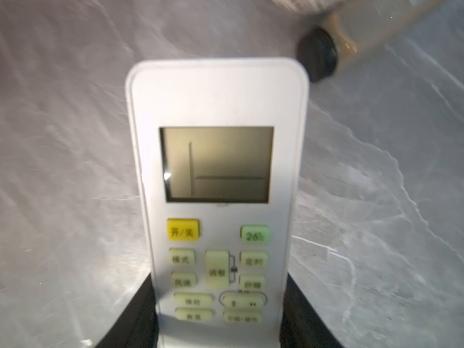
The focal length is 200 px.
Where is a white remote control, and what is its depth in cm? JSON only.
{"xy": [218, 99], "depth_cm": 5.7}
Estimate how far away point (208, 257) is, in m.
0.071
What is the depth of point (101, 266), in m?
0.232
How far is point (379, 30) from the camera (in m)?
0.159
